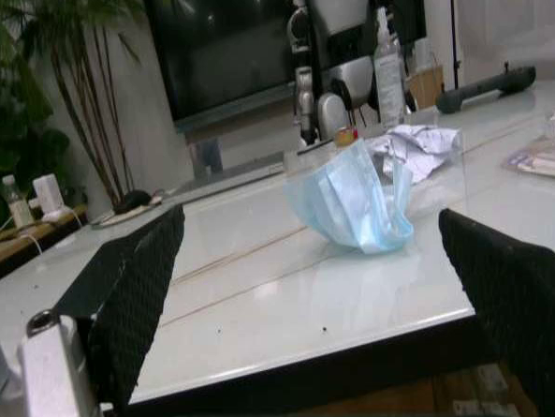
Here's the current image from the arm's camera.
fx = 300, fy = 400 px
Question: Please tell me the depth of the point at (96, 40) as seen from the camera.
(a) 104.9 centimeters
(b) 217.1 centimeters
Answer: (b) 217.1 centimeters

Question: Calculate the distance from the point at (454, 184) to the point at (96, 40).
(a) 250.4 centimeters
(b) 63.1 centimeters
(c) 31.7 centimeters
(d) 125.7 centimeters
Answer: (a) 250.4 centimeters

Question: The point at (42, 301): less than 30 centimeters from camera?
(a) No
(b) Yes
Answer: (a) No

